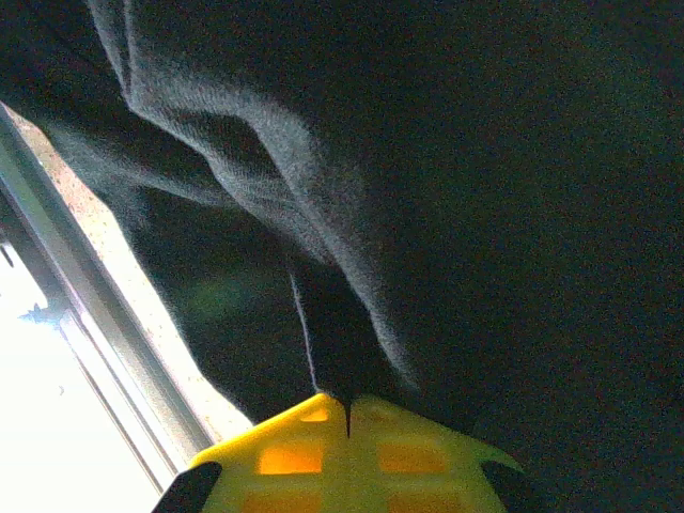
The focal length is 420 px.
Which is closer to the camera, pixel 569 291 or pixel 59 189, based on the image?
pixel 569 291

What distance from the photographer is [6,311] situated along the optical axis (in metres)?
0.278

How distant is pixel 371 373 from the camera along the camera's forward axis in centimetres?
10.6

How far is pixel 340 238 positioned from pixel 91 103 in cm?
12.6

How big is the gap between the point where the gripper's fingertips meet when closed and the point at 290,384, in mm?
62

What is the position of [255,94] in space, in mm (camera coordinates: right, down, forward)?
(-18, -34, 86)

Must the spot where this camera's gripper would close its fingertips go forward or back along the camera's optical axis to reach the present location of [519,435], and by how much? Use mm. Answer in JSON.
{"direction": "forward", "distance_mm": 24}

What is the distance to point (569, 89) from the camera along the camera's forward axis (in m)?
0.094

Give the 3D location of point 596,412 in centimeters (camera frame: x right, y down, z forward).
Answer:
(7.0, 4.2, 11.4)

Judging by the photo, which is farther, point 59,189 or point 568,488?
point 59,189

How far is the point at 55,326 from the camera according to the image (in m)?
0.253

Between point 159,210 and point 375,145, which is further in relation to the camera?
point 159,210

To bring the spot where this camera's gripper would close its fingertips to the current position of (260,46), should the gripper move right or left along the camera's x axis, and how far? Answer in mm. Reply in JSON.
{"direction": "left", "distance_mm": 18}

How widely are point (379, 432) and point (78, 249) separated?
231 mm

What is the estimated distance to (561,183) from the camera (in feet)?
0.328

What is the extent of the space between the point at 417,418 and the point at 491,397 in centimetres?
4.6

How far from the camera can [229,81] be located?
86 mm

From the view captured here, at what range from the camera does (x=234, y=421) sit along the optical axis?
18.4 centimetres

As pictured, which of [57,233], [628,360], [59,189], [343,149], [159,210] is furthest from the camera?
[57,233]

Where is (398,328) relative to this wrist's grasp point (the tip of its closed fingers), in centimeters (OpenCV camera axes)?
(1.1, -1.9, 0.2)

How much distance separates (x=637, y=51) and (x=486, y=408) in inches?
3.65

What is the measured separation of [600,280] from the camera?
104mm

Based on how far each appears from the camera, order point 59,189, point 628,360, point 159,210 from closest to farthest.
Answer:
1. point 628,360
2. point 159,210
3. point 59,189

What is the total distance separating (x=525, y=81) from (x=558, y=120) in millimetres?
12

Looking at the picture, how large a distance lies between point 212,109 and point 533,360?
0.103m

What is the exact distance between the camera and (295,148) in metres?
0.089

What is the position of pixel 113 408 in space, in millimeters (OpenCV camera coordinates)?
(-138, 89, 249)
